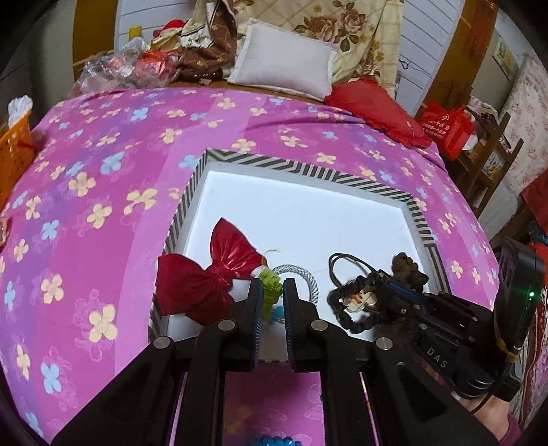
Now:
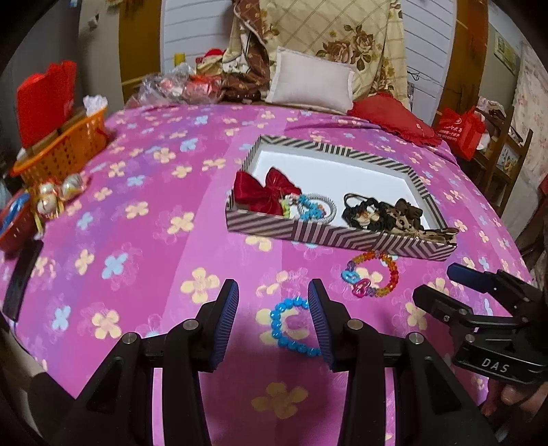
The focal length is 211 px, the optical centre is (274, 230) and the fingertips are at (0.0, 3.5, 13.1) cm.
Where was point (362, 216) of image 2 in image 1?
[354, 300]
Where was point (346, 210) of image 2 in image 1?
[332, 293]
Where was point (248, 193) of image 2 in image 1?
[180, 291]
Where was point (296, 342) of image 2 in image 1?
out of view
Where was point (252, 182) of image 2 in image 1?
[186, 269]
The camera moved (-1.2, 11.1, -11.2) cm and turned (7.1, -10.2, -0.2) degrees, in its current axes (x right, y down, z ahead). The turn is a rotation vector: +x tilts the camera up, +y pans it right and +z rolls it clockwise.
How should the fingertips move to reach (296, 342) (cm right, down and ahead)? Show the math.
In image 1: out of view, so can't triangulate
Depth by eye ~ 16.5 cm
Right of the camera ~ 1.9 cm
Down from the camera ~ 9.8 cm
Offset = (right, down, depth) - fingertips = (1.9, 9.8, 16.5) - (0.0, 3.5, 13.1) = (1.9, 6.3, 3.4) cm
Would closing now pinch that exact spot? no
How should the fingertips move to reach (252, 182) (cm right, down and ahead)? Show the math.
In image 1: (186, 269)
Lens distortion: small
Without the rotation = (186, 269) rotated by (-7.1, 10.2, 0.2) degrees = (225, 294)
Parallax in y = 294 - 182 = 112 px
Pixels from centre = 294 - 230 = 64 px
Depth = (focal length * move down - pixels from centre * move ahead) / parallax = (211 * 11.1 - 64 * (-11.2)) / 112 = (2342.1 - (-716.8)) / 112 = 3058.9 / 112 = 27.3 cm
Right of the camera ~ -2.9 cm
Down from the camera ~ -6.4 cm
Offset = (right, down, depth) - fingertips = (-2.9, -6.4, 27.3) - (0.0, 3.5, 13.1) = (-2.9, -9.9, 14.2) cm
Would closing now pinch that exact spot? no
